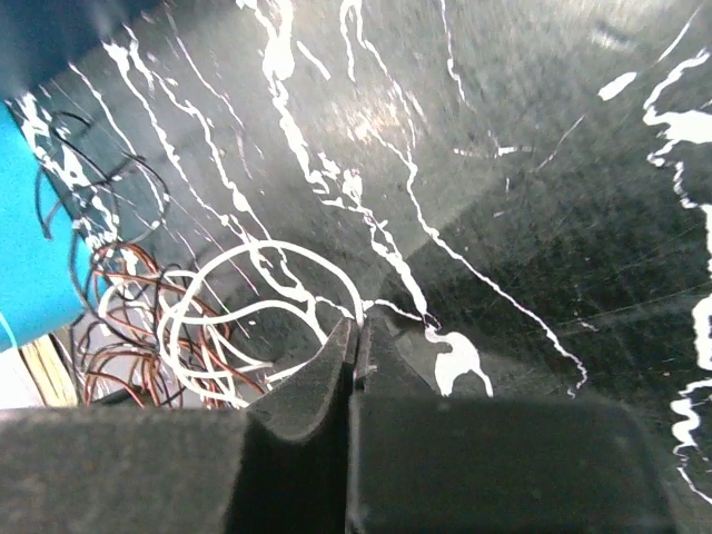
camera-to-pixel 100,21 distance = 0.157 m
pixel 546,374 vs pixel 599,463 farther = pixel 546,374
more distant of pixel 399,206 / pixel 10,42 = pixel 10,42
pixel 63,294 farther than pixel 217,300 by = 0.054 m
